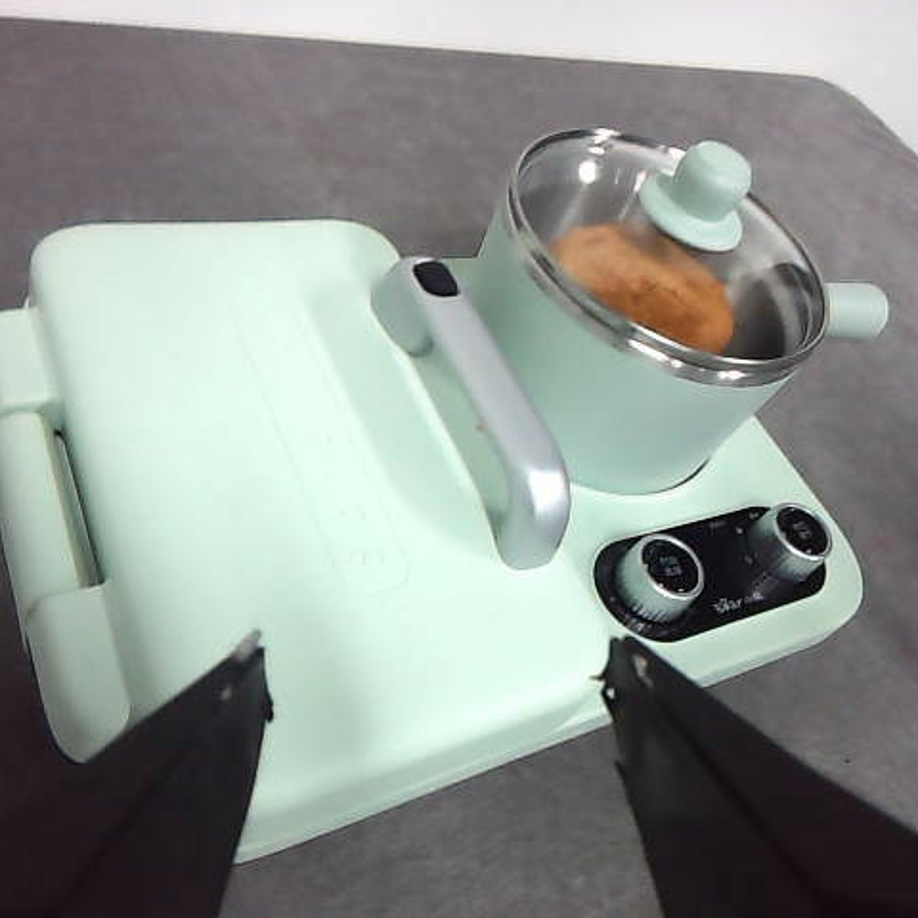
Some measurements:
Question: What's the planar correction from the current tool axis to the orange-brown potato at <641, 284>? (Unit: cm) Return JSON. Count left and up as positive.
Answer: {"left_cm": -8.8, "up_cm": 0.9}

Question: Along the gripper's pointing direction, how far is the fingertip plane from the orange-brown potato at <641, 284>? (Unit: cm) Return JSON.
Answer: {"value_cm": 28.3}

